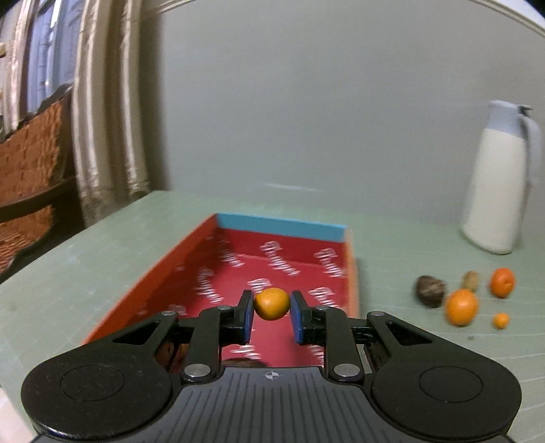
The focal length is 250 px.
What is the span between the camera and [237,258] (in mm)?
314

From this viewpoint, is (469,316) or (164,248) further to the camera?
(164,248)

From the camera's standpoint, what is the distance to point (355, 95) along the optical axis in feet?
1.348

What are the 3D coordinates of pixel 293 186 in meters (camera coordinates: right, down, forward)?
(0.047, -0.103, 0.531)

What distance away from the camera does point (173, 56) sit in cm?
48.3

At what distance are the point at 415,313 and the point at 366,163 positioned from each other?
0.324 m

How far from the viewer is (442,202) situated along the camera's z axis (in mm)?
428

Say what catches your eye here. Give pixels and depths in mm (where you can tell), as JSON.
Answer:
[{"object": "tiny orange fruit", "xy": [501, 320]}, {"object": "small orange fruit", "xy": [271, 303], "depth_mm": 125}, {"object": "wicker basket", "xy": [31, 170]}, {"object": "dark brown round fruit", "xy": [430, 290], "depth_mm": 224}, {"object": "pale green gridded table", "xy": [102, 245], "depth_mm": 336}, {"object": "open red box", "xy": [191, 262], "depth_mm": 257}]

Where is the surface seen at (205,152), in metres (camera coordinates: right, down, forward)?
(-0.156, -0.197, 0.568)

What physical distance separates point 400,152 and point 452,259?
22.8 centimetres

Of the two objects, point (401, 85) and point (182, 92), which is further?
point (182, 92)

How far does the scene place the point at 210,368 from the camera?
0.062 metres

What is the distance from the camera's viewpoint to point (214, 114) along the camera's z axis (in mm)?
521

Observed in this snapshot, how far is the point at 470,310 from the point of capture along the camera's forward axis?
0.183m

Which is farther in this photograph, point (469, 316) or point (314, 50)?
point (314, 50)

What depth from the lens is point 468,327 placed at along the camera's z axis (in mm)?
193

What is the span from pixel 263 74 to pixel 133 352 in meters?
0.534

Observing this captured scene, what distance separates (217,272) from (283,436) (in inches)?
10.06
